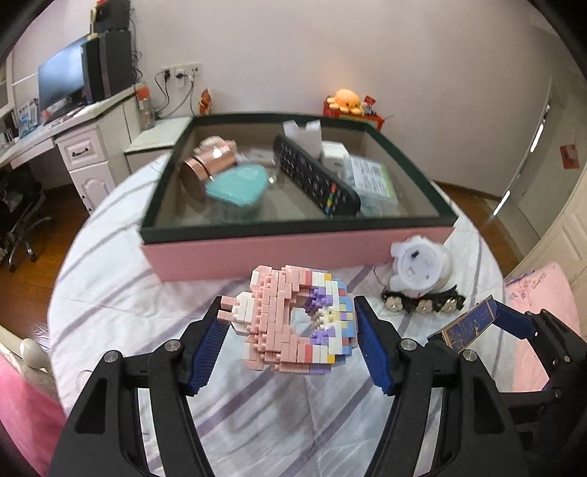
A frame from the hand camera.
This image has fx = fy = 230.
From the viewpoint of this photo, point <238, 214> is 19.4 cm away.
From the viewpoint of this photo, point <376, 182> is 23.4 cm away.
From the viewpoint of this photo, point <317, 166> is 21.9 cm away.
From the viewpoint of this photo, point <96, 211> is 21.1 cm away.
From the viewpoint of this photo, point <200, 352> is 7.3 cm away.
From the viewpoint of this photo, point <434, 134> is 138.6 cm away.
